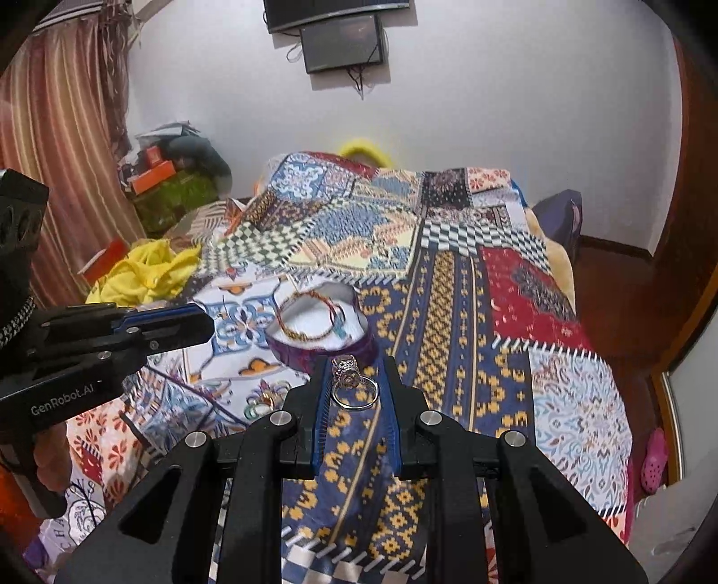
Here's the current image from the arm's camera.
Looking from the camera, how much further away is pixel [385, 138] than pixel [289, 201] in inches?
around 24.7 inches
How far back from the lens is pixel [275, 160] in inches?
around 29.0 inches
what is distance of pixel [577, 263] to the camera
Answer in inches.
around 46.4 inches
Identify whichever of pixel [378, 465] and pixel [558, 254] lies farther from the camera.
pixel [558, 254]
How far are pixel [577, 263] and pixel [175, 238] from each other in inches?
around 81.5 inches
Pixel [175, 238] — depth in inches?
around 40.6 inches
